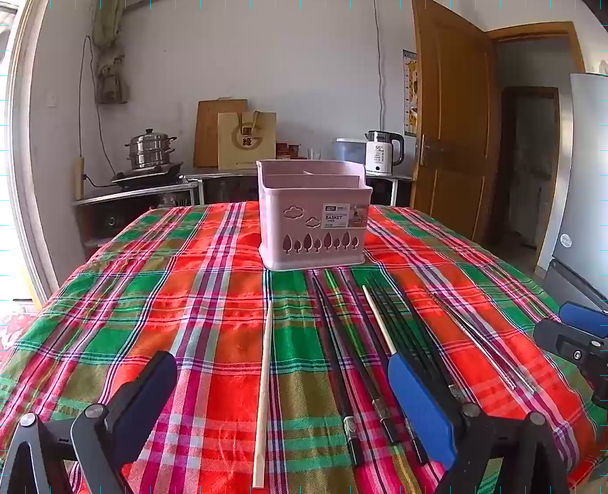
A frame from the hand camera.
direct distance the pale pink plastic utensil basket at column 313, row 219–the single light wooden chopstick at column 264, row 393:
23 centimetres
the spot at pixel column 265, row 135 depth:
136 centimetres
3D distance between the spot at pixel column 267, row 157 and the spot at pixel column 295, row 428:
141 centimetres
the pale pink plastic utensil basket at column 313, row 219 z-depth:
35 centimetres
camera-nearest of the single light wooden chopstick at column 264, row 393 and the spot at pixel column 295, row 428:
the spot at pixel column 295, row 428
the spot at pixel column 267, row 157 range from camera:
141 centimetres
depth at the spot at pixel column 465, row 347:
22 centimetres
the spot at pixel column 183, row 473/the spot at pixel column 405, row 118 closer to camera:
the spot at pixel column 183, row 473
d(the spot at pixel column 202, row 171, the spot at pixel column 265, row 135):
39 centimetres
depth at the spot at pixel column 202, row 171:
134 centimetres
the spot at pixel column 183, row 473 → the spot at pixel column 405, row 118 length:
208 centimetres
